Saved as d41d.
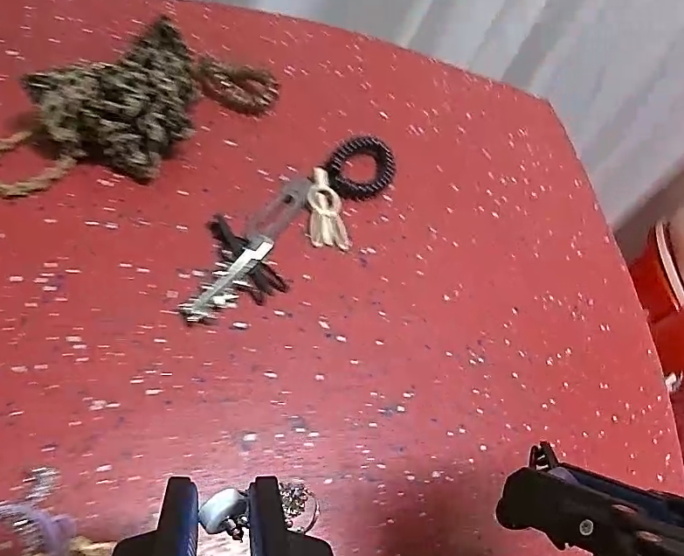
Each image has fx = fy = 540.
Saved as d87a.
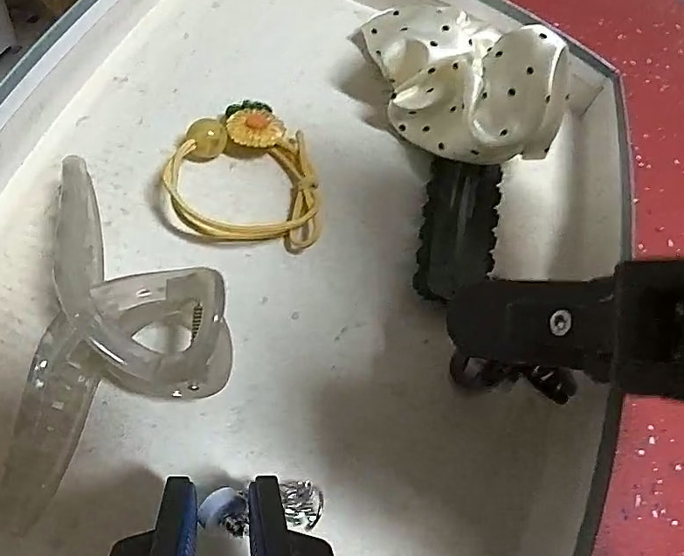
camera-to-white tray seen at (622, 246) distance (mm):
177
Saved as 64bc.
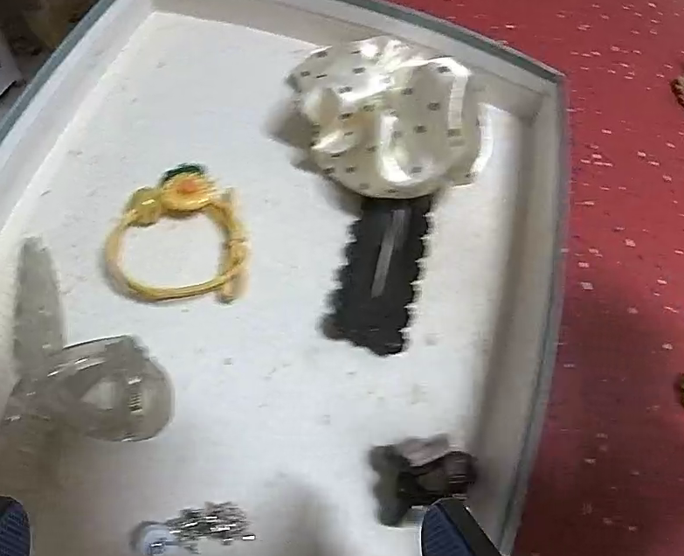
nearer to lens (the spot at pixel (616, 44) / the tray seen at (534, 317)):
tray seen at (534, 317)
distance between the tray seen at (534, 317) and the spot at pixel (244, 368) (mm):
103
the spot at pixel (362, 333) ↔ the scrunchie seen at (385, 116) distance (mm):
77
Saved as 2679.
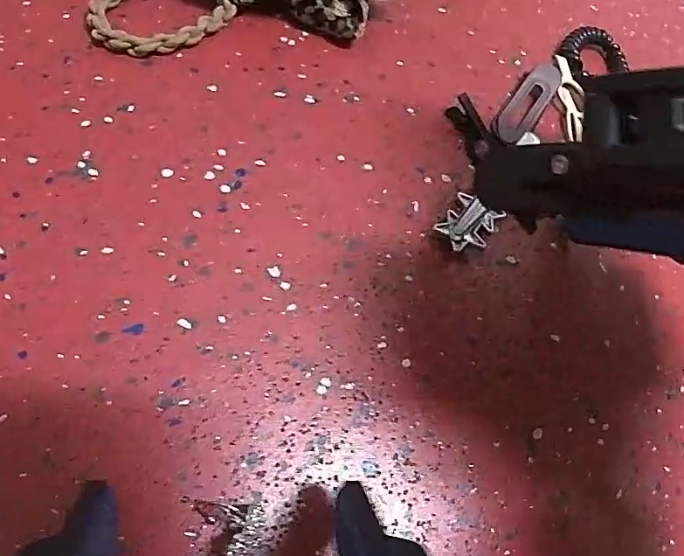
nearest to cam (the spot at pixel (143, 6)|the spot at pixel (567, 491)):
spot at pixel (567, 491)
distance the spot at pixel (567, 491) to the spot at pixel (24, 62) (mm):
236
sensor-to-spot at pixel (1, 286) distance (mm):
128
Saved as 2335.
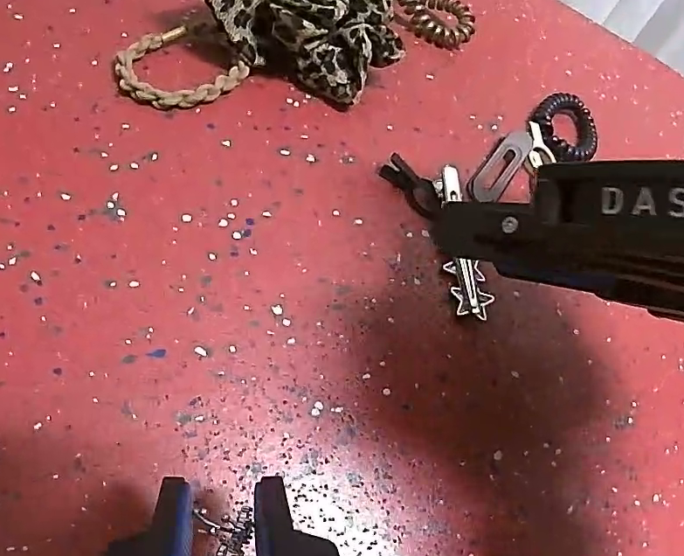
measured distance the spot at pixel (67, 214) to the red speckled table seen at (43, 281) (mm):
27
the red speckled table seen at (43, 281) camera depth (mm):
154
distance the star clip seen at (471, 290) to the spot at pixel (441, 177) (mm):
51
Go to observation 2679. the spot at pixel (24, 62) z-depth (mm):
162
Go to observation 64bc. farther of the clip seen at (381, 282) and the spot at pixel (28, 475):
clip seen at (381, 282)
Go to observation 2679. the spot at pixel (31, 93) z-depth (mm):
157
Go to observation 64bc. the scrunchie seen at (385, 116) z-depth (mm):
189
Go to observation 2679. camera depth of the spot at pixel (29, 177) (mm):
144
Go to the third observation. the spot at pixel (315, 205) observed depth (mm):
209
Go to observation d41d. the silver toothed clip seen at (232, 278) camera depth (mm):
266
